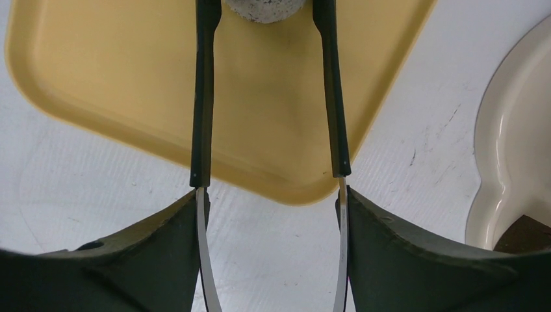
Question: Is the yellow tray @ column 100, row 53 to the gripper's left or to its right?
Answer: Left.

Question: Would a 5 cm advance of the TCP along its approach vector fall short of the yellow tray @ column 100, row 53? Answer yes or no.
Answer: Yes.

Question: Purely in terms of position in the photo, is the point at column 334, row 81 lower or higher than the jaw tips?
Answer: Higher.

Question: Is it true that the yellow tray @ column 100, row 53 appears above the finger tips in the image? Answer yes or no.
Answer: Yes.

